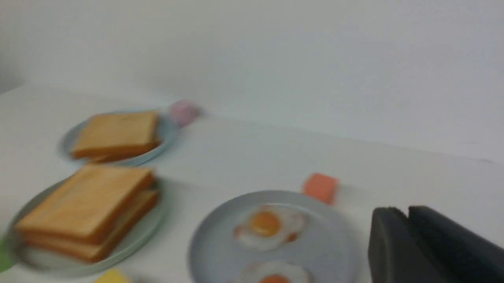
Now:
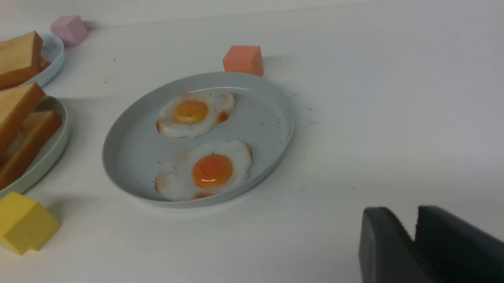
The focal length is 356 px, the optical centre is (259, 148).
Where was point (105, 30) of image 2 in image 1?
[209, 118]
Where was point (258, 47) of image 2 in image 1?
[336, 180]
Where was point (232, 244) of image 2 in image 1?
out of view
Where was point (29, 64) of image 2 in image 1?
[144, 142]
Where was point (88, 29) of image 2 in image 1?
[197, 114]
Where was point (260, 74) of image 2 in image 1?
[331, 204]
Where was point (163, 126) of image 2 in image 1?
[240, 232]
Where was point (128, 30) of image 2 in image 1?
[226, 123]
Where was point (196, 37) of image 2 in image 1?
[282, 146]
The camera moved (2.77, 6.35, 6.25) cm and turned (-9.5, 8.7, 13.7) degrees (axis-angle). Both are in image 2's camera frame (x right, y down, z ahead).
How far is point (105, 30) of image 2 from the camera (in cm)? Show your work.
Match in image 1: (209, 118)
Lens distortion: small
Without the rotation = (209, 118) rotated by (9.5, -8.7, -13.7) degrees = (137, 76)
Disparity in y = 76 - 30 = 46 px
Pixels from centre = 76 - 148 = -72 px
Depth = (focal length * move down - pixels from centre * move ahead) / disparity = (356 * 6.35 - (-72) * 6.25) / 46 = (2260.6 - (-450)) / 46 = 2710.6 / 46 = 58.9 cm
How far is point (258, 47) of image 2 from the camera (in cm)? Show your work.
Match in image 1: (336, 180)
Lens distortion: small
Without the rotation = (336, 180) rotated by (9.5, -8.7, -13.7) degrees = (280, 109)
Disparity in y = 109 - 47 = 62 px
Pixels from centre = 109 - 148 = -39 px
Depth = (focal length * move down - pixels from centre * move ahead) / disparity = (356 * 6.35 - (-39) * 6.25) / 62 = (2260.6 - (-243.75)) / 62 = 2504.35 / 62 = 40.4 cm
